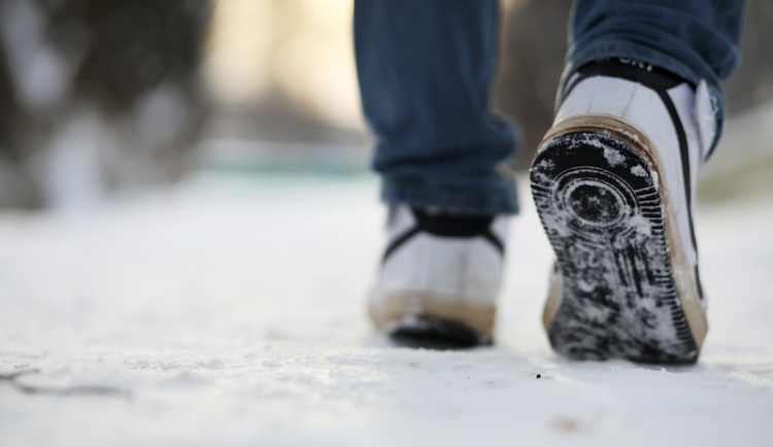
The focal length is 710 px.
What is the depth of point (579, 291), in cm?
51.5
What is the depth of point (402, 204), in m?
0.67
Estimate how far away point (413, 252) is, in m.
0.65
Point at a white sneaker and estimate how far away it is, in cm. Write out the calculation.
Pixel: (624, 213)
Opposite edges: (624, 61), (624, 357)
Size in pixels = 357 - 61 = 296 px
Actual size ≈ 20.5 cm
Distance from the camera = focal length × actual size / size in pixels = 710 × 20.5 / 296 = 49.2 cm
